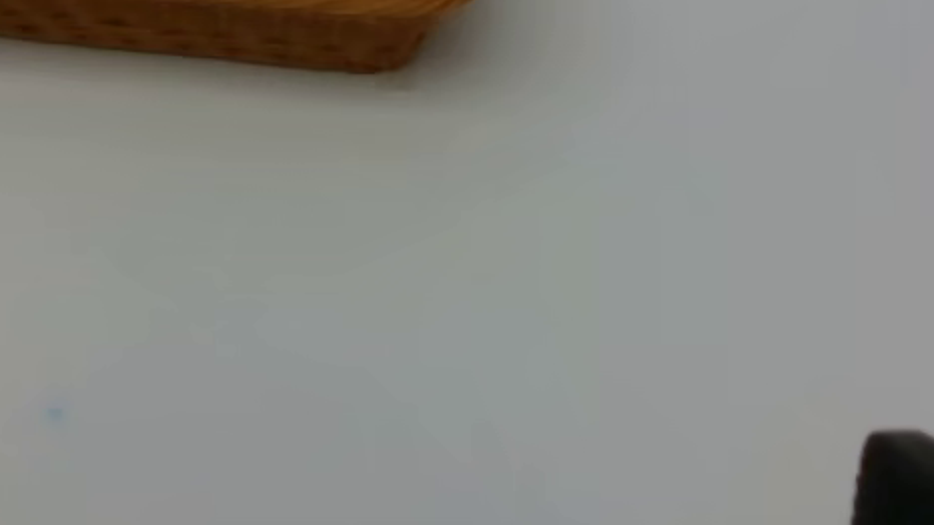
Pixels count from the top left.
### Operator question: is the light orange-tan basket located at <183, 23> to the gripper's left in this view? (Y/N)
Y

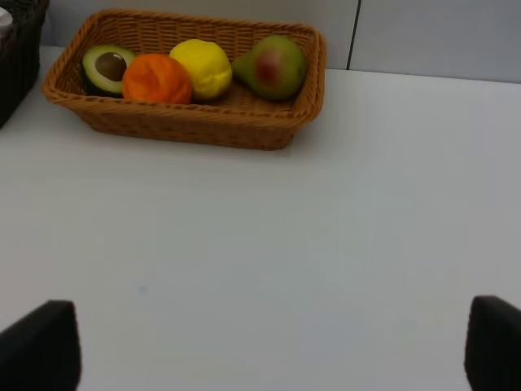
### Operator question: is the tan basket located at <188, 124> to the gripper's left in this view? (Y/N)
Y

